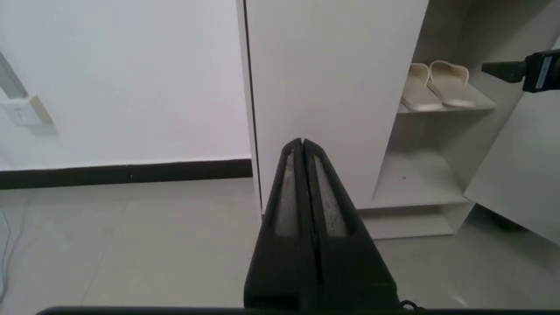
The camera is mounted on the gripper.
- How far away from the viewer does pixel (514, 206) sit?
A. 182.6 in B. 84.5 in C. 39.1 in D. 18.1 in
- D. 18.1 in
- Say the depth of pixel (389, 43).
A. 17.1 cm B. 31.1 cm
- B. 31.1 cm
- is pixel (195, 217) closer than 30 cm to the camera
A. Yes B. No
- B. No
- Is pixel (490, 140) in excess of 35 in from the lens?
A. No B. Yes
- A. No
